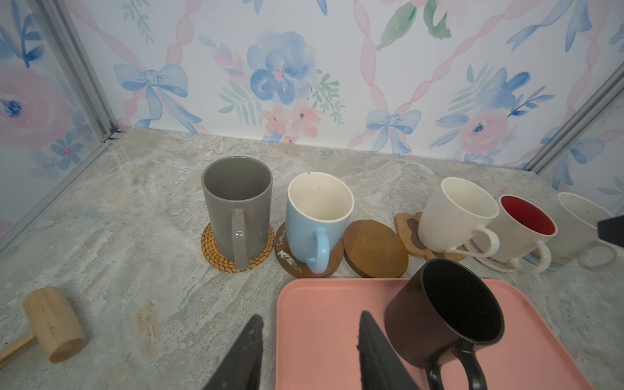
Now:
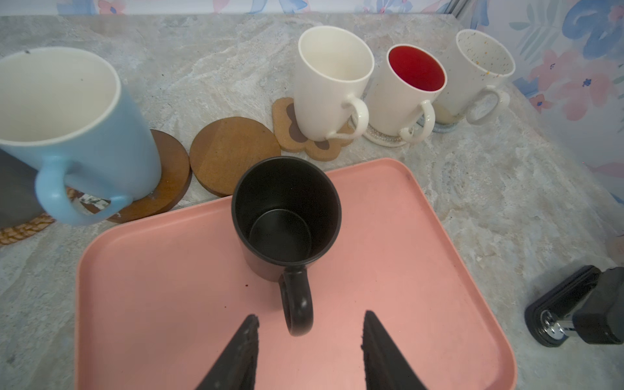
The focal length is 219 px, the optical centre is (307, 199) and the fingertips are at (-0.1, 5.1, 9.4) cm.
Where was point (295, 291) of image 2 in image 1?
[468, 368]
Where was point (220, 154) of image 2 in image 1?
[363, 245]
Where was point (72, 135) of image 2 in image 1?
[334, 221]
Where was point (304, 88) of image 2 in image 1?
[436, 213]
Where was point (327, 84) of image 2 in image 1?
[461, 215]
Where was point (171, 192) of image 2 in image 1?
[333, 264]
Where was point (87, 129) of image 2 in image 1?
[341, 219]
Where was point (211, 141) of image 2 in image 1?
[357, 234]
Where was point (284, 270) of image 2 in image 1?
[454, 346]
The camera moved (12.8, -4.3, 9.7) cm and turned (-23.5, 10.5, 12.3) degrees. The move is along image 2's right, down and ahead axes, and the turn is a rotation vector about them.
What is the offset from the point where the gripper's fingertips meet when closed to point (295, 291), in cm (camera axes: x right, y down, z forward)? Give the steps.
Match in image 1: (468, 368)
Lens distortion: small
Corrected for the turn = (468, 368) rotated by (23.5, -10.5, -12.3) degrees = (410, 222)
Shift in x = 410 − 295 = 115 px
Pixels from centre = 410 − 307 = 103 px
Depth = (focal length × move right − pixels from centre × move ahead) / shift = (219 × 12.8 − 103 × 9.7) / 115 = (2803.2 − 999.1) / 115 = 1804.1 / 115 = 15.7 cm
Right of the camera ≈ -0.9 cm
Down from the camera ≈ 6.1 cm
Offset = (right, down, depth) − fingertips = (-0.9, 6.1, 15.7) − (-0.1, 5.1, 9.4) = (-0.8, 1.0, 6.3) cm
If I closed now, would that point be between the fingertips? no
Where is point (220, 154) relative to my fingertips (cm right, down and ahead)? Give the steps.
Match in image 1: (363, 245)
Lens distortion: small
Corrected for the turn = (363, 245) rotated by (23.5, -10.5, -12.3) degrees = (320, 146)
Shift in x = 320 − 220 = 100 px
Pixels from centre = 320 − 307 = 13 px
Depth = (focal length × move right − pixels from centre × move ahead) / shift = (219 × 12.8 − 13 × 9.7) / 100 = (2803.2 − 126.1) / 100 = 2677.1 / 100 = 26.8 cm
Right of the camera ≈ -10.6 cm
Down from the camera ≈ -5.2 cm
Offset = (right, down, depth) − fingertips = (-10.6, -5.2, 26.8) − (-0.1, 5.1, 9.4) = (-10.5, -10.3, 17.4) cm
If I closed now, would that point be between the fingertips? no
